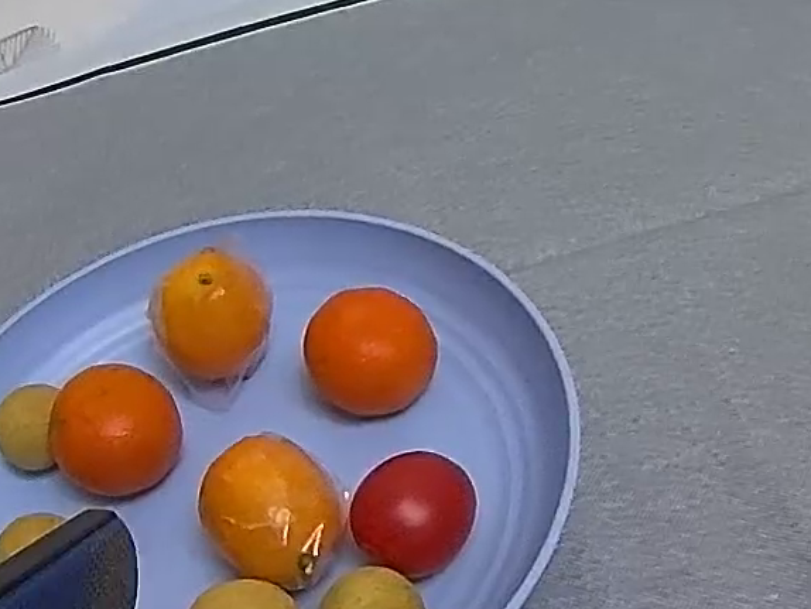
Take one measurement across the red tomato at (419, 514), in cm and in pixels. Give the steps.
Physical size: about 2.9 cm
Opposite edges: (359, 484), (466, 538)
Size in pixels = sqrt((466 - 359)^2 + (538 - 484)^2) = 120 px
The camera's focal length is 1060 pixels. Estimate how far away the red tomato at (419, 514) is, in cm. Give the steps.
Distance from the camera = focal length * physical size / size in pixels = 1060 * 2.9 / 120 = 25.6 cm
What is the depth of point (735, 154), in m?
0.374
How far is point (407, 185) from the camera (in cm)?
38.4
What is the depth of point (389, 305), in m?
0.296
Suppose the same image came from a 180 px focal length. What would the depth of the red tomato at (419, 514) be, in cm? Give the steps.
Distance from the camera = focal length * physical size / size in pixels = 180 * 2.9 / 120 = 4.3 cm
